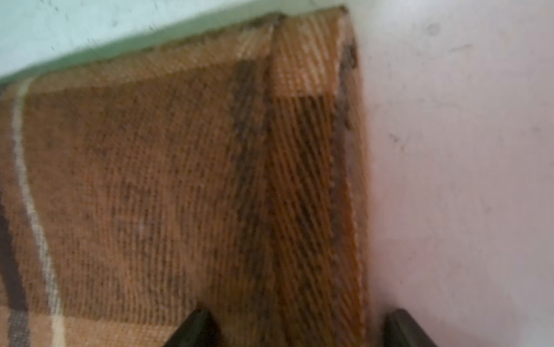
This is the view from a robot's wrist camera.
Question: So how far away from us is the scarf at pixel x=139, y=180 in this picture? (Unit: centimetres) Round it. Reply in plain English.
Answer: Approximately 9cm.

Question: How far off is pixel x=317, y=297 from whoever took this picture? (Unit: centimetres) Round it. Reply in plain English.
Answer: About 7cm from the camera.

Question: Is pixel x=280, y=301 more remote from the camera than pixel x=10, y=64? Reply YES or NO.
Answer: NO

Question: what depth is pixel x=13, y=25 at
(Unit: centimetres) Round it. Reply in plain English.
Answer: Pixel x=13, y=25 sits about 15cm away.

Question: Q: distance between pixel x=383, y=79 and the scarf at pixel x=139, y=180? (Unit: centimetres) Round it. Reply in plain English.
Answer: They're about 8cm apart.

